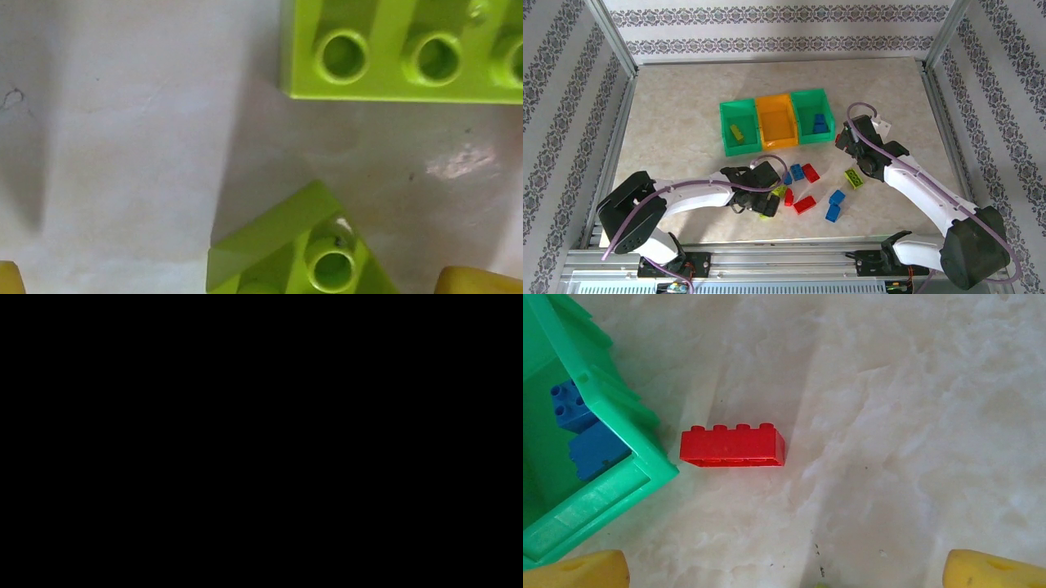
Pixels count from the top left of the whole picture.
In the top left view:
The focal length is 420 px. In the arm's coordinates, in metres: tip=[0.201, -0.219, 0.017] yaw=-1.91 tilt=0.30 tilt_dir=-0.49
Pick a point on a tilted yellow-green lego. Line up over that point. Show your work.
Tilted yellow-green lego: pixel (323, 293)
Where the gripper would land: (228, 285)
Offset right in the picture ≈ 0.018 m
Offset up in the picture ≈ 0.006 m
Picture right, in the arm's axes = (cos(yaw), sin(yaw)) = (cos(-1.91), sin(-1.91)) = (-0.333, -0.943)
Picture up, in the arm's axes = (-sin(yaw), cos(yaw)) = (0.943, -0.333)
Move = offset right × picture right + offset up × picture up = 0.018 × (-0.333, -0.943) + 0.006 × (0.943, -0.333) = (0.000, -0.019) m
New position = tip + move = (0.201, -0.219) + (0.000, -0.019) = (0.201, -0.238) m
Length of the move = √(0.000² + (-0.019)²) = 0.019 m
Lined up to begin with (within 0.02 m)? 0.019 < 0.02, so yes
